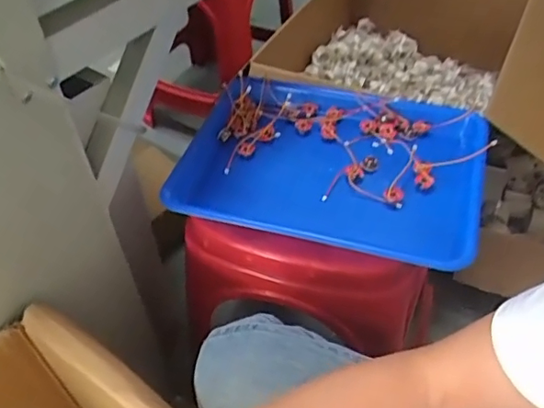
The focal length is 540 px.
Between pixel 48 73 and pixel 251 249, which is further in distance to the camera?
pixel 251 249

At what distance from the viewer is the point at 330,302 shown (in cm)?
58.9

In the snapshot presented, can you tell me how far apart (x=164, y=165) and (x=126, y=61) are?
613 millimetres

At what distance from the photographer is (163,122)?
4.858 ft

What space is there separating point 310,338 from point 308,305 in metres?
0.121

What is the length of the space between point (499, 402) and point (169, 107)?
3.941ft

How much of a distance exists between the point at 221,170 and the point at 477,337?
1.190 ft

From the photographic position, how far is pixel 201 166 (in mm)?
632

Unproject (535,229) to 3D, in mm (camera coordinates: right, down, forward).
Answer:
(526, 50, 1088)

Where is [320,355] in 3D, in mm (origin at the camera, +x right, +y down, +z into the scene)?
(41, 128, 461)

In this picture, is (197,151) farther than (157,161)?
No

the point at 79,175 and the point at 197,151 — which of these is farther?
the point at 197,151

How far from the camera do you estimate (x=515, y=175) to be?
116.8 centimetres

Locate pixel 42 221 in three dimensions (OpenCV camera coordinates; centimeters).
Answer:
(-24.0, 1.8, 57.1)

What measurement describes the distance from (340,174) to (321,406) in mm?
318

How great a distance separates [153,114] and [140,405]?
1.095 metres

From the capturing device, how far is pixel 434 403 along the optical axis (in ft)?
1.247

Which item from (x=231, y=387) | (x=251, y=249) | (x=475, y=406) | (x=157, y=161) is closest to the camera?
(x=475, y=406)

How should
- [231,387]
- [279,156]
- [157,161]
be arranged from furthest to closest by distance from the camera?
[157,161]
[279,156]
[231,387]

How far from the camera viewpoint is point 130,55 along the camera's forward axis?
55.4 cm

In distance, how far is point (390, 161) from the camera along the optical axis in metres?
0.627

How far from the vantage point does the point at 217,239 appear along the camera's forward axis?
60.5 centimetres

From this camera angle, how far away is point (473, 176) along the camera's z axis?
0.618 m
